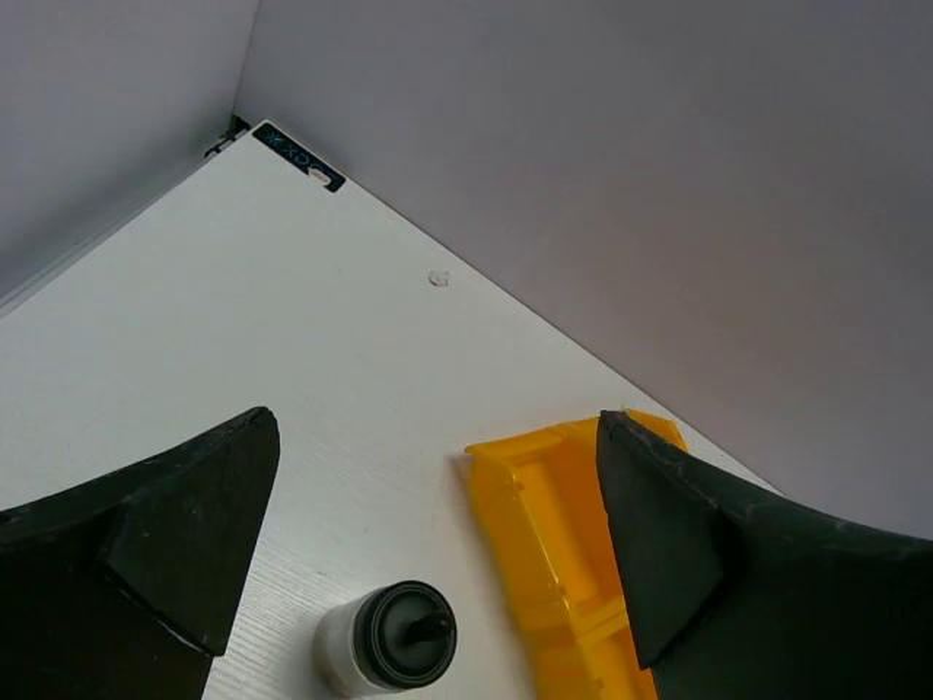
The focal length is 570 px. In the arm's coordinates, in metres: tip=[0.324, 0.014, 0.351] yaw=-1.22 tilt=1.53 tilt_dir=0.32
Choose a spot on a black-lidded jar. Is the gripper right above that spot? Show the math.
Black-lidded jar: at (389, 640)
Where the gripper would land: (194, 634)
Gap right in the picture ~ 0.095 m
Gap up in the picture ~ -0.010 m
Picture right, in the arm's axes = (cos(yaw), sin(yaw)) = (cos(-1.22), sin(-1.22)) = (0.344, -0.939)
Picture up, in the arm's axes = (-sin(yaw), cos(yaw)) = (0.939, 0.344)
Move = gap right * picture right + gap up * picture up = 0.095 * (0.344, -0.939) + (-0.010) * (0.939, 0.344) = (0.023, -0.093) m
Goal = tip + move = (0.324, 0.014) + (0.023, -0.093) = (0.347, -0.079) m
Distance to move = sqrt(0.023**2 + (-0.093)**2) = 0.096 m
Lined up (within 0.02 m)? 0.096 >= 0.02, so no
